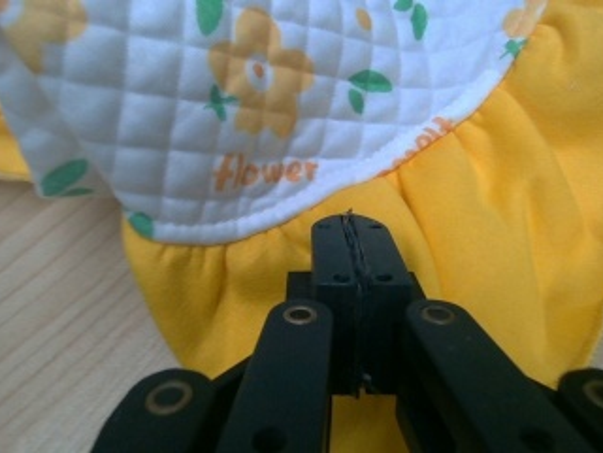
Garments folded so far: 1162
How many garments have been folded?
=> 1162 garments
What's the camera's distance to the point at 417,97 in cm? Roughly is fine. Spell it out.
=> eleven centimetres
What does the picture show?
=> A black gripper with its jaws closed is over a yellow and white garment with a flower print, lying on a pale wood-grain surface.
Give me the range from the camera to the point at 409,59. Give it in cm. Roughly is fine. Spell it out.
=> twelve centimetres
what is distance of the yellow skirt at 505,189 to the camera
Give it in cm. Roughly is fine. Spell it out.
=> ten centimetres
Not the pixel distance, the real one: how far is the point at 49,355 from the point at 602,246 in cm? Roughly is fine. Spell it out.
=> fifteen centimetres
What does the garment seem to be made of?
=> Soft fabric, partly quilted
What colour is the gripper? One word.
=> Black
